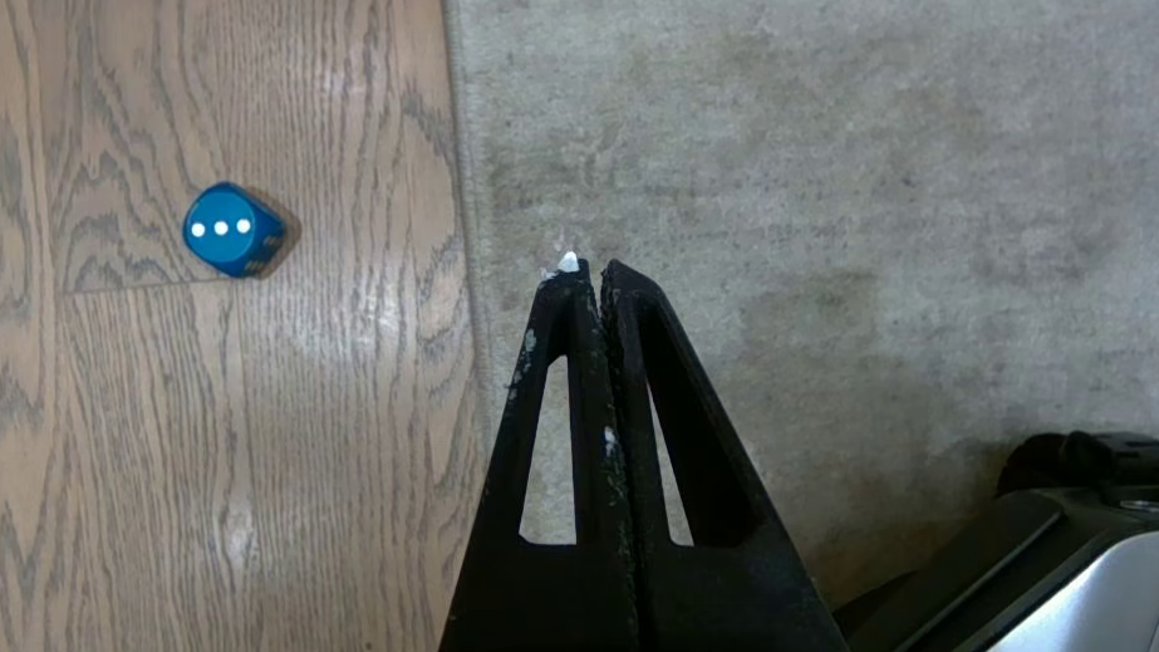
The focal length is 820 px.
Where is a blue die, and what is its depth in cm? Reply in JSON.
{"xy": [232, 228], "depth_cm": 51.7}
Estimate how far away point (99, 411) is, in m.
0.57
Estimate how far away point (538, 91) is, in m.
0.56
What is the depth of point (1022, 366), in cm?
55.6
